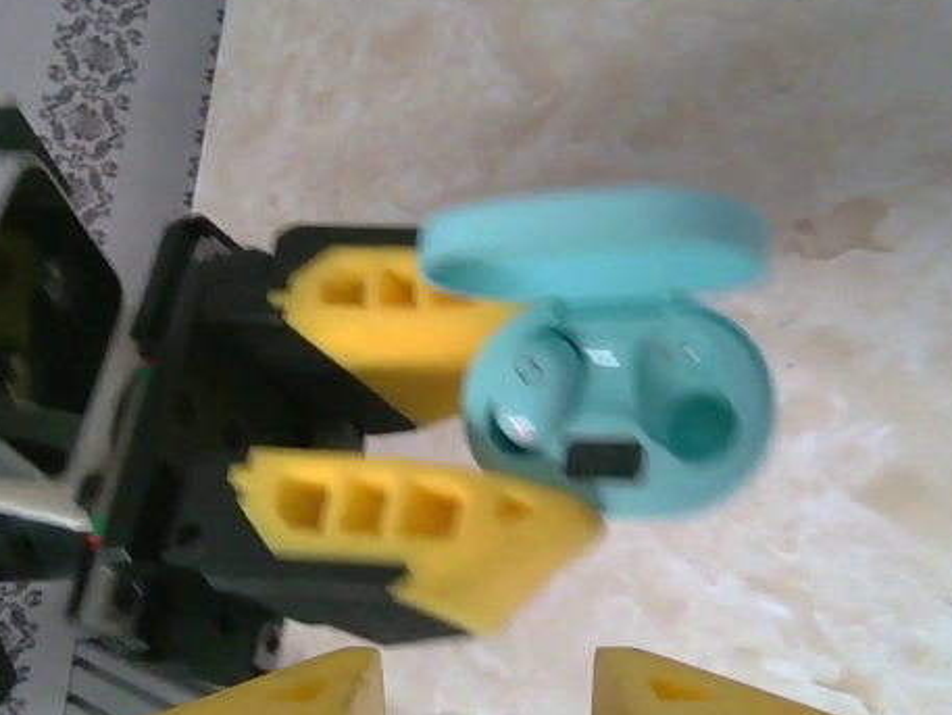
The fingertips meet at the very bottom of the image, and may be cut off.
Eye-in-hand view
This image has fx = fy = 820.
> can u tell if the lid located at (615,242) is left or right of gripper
Right.
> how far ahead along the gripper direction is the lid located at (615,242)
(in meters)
Approximately 0.053m.
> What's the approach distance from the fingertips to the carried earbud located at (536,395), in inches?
Approximately 2.6in.
